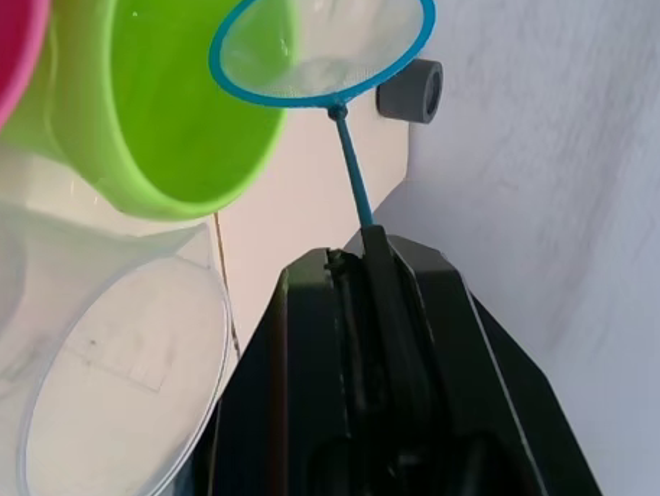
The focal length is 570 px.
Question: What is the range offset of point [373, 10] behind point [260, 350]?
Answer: 118 millimetres.

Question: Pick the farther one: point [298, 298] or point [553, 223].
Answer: Point [553, 223].

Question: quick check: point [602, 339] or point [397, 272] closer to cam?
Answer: Point [397, 272].

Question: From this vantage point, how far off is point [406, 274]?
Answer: 74 millimetres.

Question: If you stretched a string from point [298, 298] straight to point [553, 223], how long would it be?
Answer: 699 millimetres.

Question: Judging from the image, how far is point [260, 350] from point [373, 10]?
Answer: 149 millimetres.

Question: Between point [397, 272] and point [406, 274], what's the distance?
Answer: 2 millimetres.

